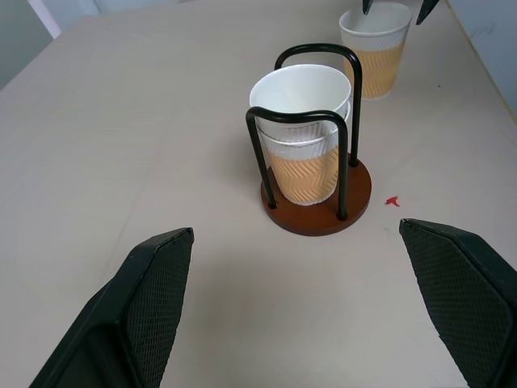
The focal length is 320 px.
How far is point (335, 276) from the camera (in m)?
0.254
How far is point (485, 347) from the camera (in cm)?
6.6
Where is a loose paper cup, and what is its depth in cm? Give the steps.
Location: (376, 44)
Edges: (342, 40), (401, 56)
Span in the image = √((401 - 342)² + (56 - 40)²) = 61 px
True span ≈ 6.4 cm
Distance from the camera = focal length · true span / span in the image = 320 · 6.4 / 61 = 33.6 cm
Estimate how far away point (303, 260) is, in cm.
26.5
